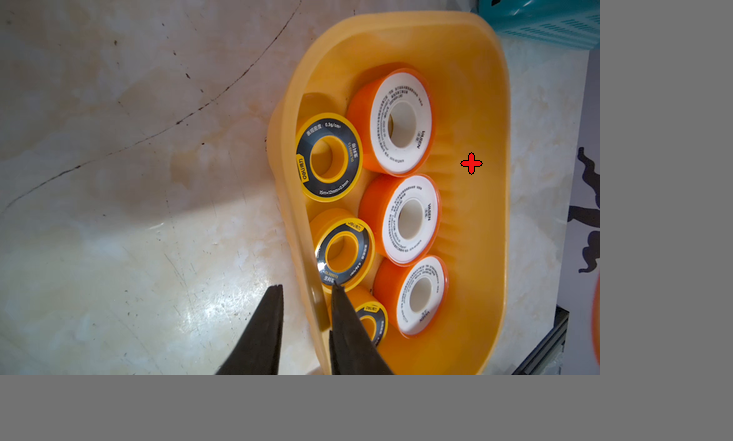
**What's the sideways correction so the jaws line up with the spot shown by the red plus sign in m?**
right by 0.133

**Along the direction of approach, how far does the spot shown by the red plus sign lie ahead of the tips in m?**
0.091

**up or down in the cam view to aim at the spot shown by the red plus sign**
up

